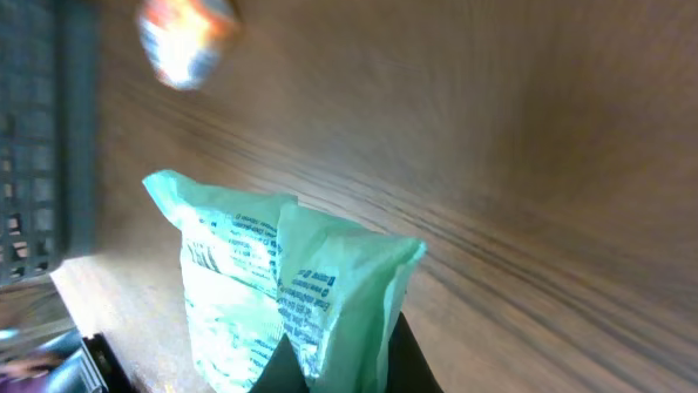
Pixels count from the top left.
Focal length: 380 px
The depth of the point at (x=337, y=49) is 19.7 cm.
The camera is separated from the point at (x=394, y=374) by 6.3 cm.
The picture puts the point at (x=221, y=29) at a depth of 24.3 cm.
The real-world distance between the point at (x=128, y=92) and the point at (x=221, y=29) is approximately 19.3 cm.
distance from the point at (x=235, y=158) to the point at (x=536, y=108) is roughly 19.3 cm
